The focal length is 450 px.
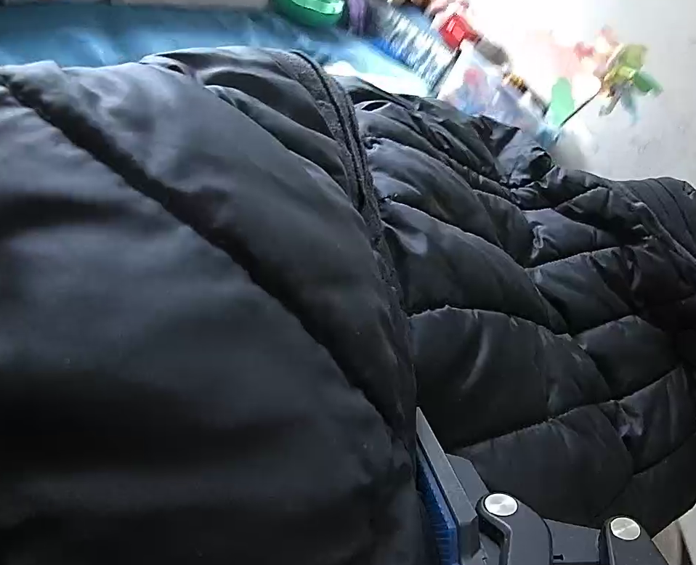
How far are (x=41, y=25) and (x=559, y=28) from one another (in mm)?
1621

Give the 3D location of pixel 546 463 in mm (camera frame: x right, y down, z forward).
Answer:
(79, 69, 151)

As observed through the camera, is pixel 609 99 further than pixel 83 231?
Yes

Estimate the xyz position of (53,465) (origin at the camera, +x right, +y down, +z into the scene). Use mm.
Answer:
(-38, 24, 46)

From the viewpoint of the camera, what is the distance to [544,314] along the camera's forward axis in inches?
7.83

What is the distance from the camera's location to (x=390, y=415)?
0.087m

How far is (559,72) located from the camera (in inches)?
51.11

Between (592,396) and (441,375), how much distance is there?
3.75 inches

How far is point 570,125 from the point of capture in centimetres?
132.1

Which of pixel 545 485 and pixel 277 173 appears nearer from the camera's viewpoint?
pixel 277 173

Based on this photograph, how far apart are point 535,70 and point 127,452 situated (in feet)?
5.533

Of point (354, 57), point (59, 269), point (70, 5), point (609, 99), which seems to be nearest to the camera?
point (59, 269)

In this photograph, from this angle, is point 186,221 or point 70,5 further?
point 70,5

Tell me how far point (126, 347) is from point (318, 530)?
4.1 centimetres

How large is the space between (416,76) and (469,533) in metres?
1.702

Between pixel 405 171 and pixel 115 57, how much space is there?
104.9 centimetres

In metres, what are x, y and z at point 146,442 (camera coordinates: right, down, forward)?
(-0.028, 0.022, 0.054)

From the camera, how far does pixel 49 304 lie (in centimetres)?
5.5

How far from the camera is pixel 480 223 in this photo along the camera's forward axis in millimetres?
223

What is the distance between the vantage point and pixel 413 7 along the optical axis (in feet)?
5.181

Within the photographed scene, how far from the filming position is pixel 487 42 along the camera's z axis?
1419mm

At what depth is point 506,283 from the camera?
0.188m

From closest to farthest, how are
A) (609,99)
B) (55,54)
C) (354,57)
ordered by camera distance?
1. (55,54)
2. (609,99)
3. (354,57)
